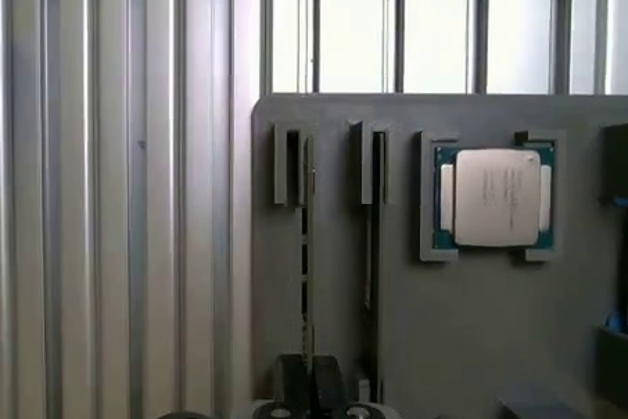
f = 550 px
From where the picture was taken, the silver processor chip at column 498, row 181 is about 23.5cm away.
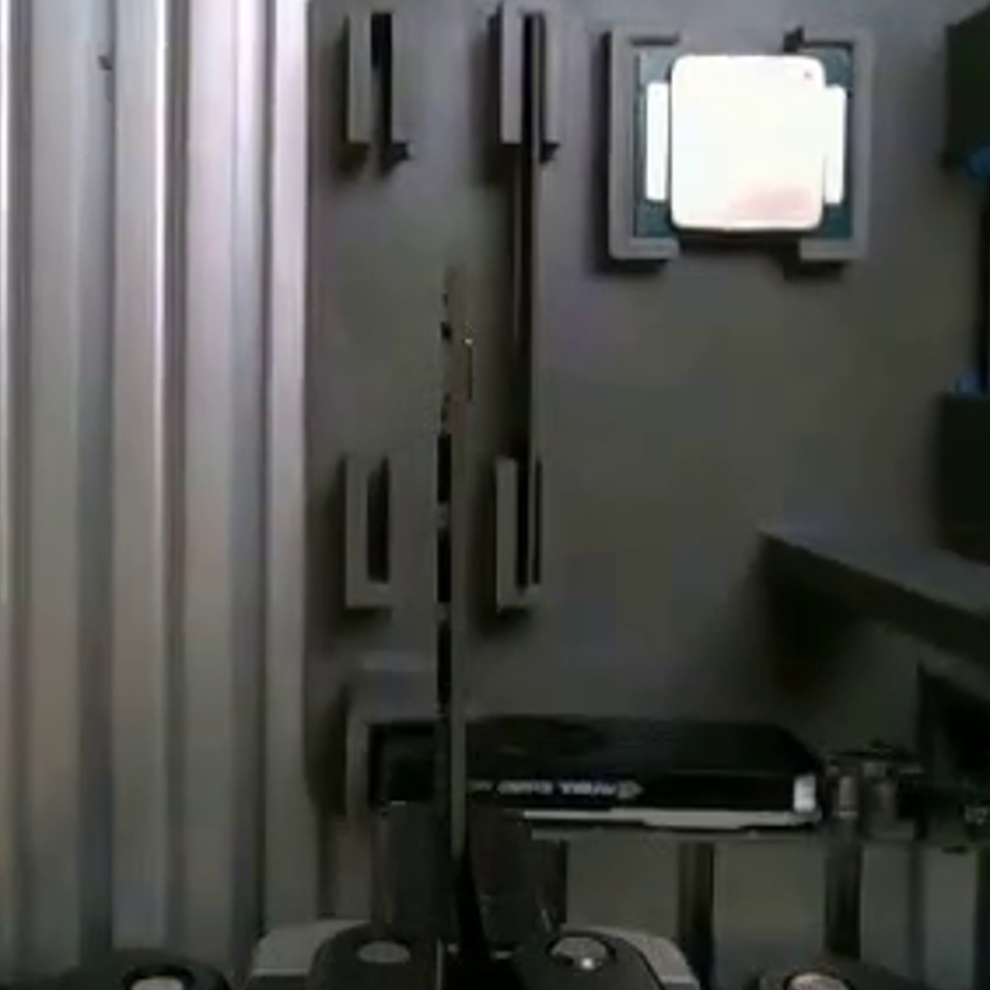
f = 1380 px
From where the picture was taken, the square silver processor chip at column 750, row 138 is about 33.3cm away.
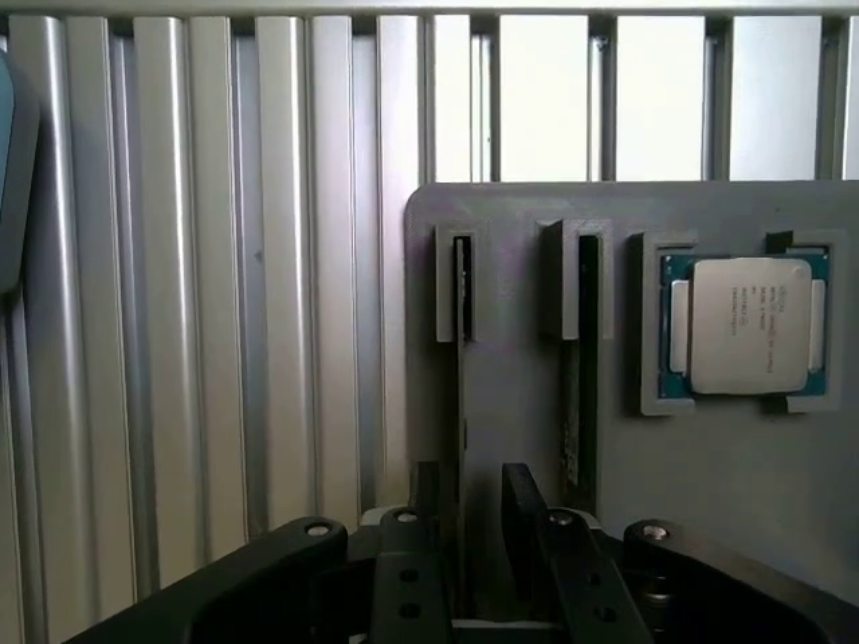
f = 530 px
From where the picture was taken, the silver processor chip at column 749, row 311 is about 16.1cm away.
